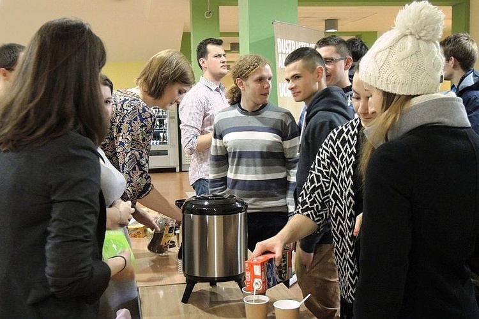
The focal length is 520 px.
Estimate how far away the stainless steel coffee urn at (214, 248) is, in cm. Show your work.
Endpoints: (187, 199), (186, 303)
Real span ≈ 34.0 cm
Span in pixels = √((187 − 186)² + (303 − 199)²) = 104 px
Depth = focal length × real span ÷ span in pixels = 520 × 34.0 ÷ 104 = 170.0 cm
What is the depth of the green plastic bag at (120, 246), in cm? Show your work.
Endpoints: (106, 230), (135, 266)
Real span ≈ 14.2 cm
Span in pixels = √((135 − 106)² + (266 − 230)²) = 46 px
Depth = focal length × real span ÷ span in pixels = 520 × 14.2 ÷ 46 = 160.5 cm
